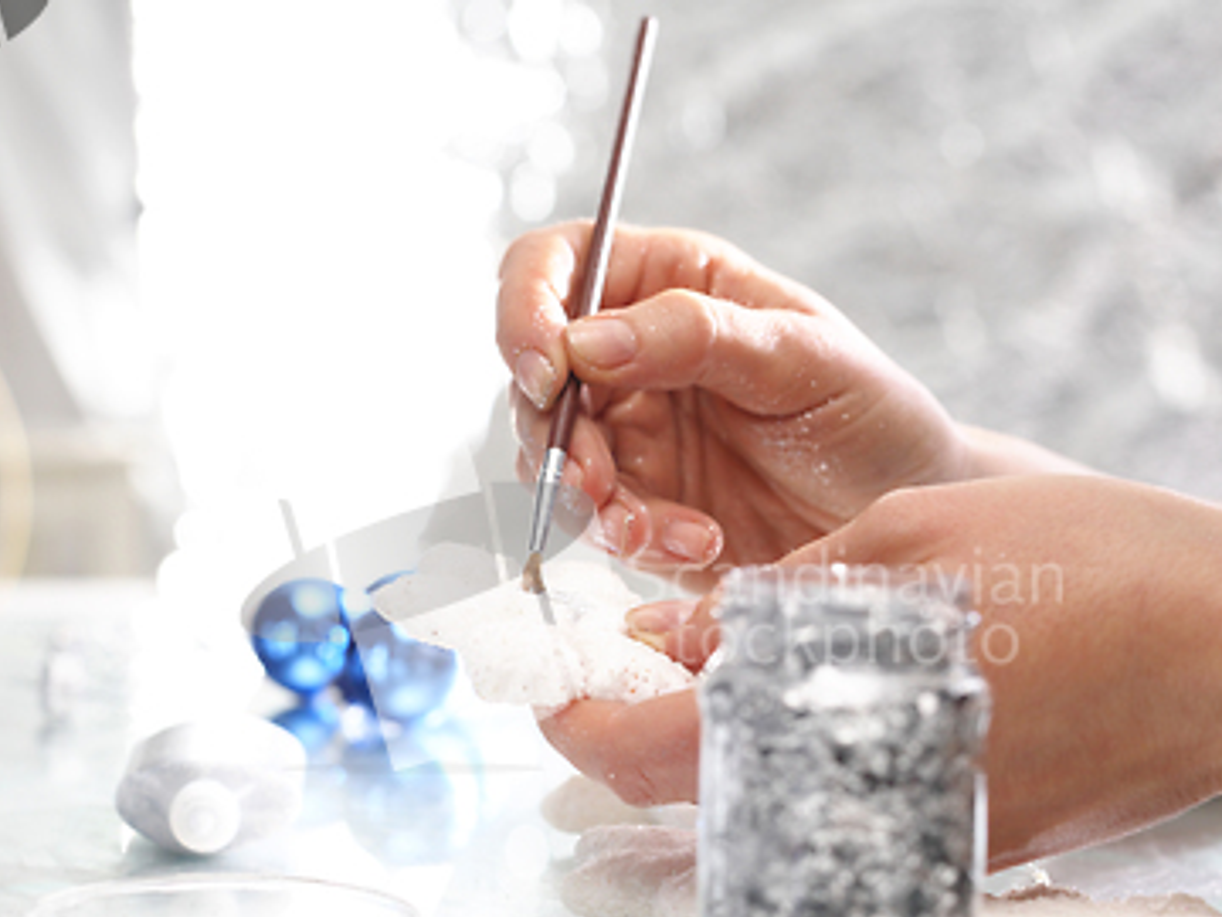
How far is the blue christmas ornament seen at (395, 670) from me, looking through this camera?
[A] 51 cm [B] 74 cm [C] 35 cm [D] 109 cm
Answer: [B] 74 cm
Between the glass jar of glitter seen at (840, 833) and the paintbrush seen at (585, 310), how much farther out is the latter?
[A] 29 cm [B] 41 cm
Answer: [A] 29 cm
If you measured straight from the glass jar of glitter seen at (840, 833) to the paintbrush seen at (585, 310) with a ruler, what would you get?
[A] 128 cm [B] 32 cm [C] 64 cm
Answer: [B] 32 cm
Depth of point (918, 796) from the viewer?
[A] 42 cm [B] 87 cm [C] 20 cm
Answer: [A] 42 cm
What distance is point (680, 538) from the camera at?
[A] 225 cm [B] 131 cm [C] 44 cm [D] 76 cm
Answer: [D] 76 cm
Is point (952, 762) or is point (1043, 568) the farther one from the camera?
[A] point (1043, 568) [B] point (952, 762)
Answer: [A] point (1043, 568)
